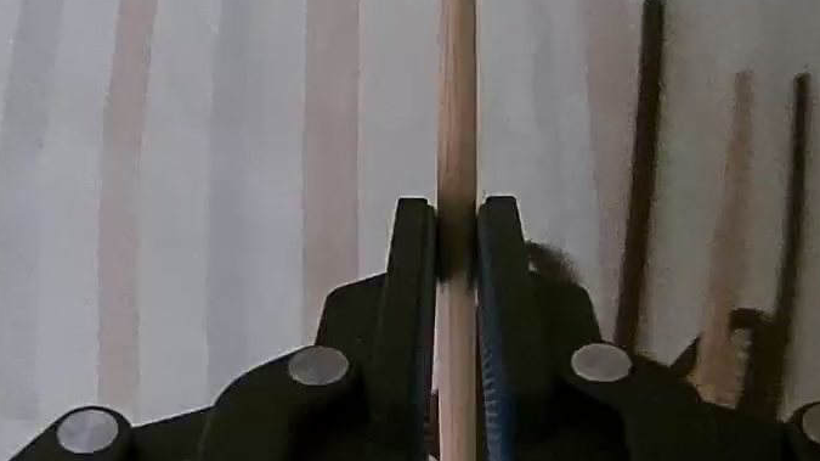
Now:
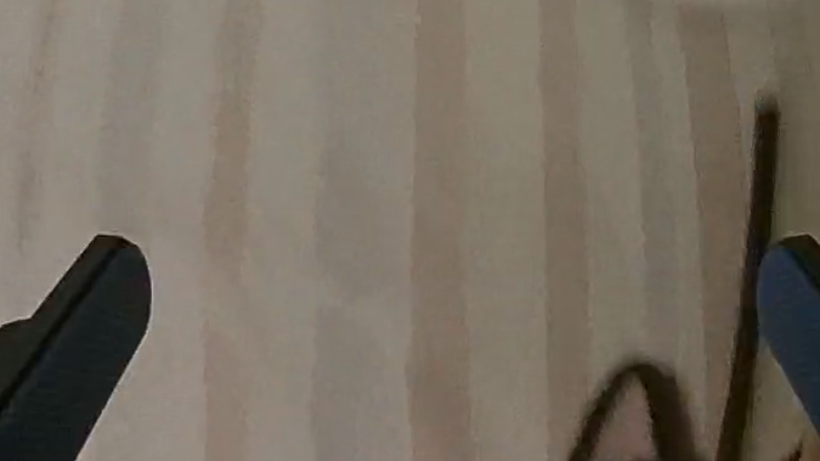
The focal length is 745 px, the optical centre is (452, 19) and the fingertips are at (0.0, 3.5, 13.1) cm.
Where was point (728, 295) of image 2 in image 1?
[618, 179]
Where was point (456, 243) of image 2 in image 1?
[350, 125]
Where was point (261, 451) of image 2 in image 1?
[155, 335]
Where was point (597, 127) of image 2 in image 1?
[490, 16]
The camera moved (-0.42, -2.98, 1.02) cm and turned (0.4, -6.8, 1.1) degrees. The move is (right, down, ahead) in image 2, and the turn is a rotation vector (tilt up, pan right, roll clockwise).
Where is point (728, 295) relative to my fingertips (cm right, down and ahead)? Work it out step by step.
In image 1: (618, 179)
Lens distortion: too large to triangulate
Depth ≈ 18.6 cm
Right of the camera ≈ 7.6 cm
Down from the camera ≈ 7.6 cm
Offset = (right, down, depth) − fingertips = (7.6, 7.6, 18.6) − (0.0, 3.5, 13.1) = (7.6, 4.1, 5.5) cm
Between the fingers? no
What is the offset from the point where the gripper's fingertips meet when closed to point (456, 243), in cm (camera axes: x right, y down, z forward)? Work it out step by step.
In image 1: (350, 125)
Lens distortion: small
With the camera's turn undone = (350, 125) rotated by (-0.4, 6.8, -1.1) degrees = (441, 130)
Parallax in y = 130 − 243 = -113 px
Pixels from centre = 130 − 19 = 111 px
Depth = (focal length × move down − pixels from centre × move ahead) / parallax = (745 × (-2.98) − 111 × 1.02) / (-113) = (-2220.1 − 113.22) / (-113) = -2333.32 / (-113) = 20.6 cm
Right of the camera ≈ 0.1 cm
Down from the camera ≈ 6.4 cm
Offset = (right, down, depth) − fingertips = (0.1, 6.4, 20.6) − (0.0, 3.5, 13.1) = (0.1, 2.9, 7.5) cm
Between the fingers? no
